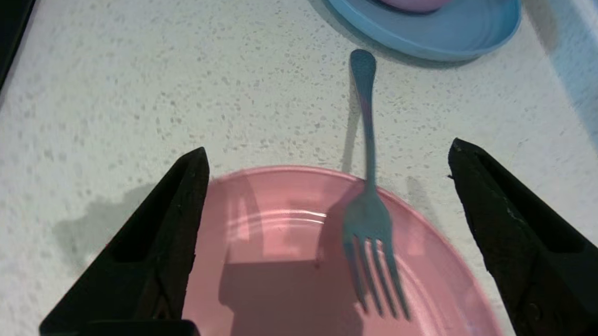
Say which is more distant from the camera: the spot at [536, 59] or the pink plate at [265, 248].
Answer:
spot at [536, 59]
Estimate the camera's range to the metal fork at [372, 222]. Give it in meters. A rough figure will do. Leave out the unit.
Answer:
0.18
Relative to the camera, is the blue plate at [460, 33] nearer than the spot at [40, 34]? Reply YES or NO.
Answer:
NO.
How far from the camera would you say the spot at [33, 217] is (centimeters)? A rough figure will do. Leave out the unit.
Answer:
17
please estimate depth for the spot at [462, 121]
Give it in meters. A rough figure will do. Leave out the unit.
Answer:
0.25
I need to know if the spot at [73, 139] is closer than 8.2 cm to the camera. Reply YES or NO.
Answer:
NO.
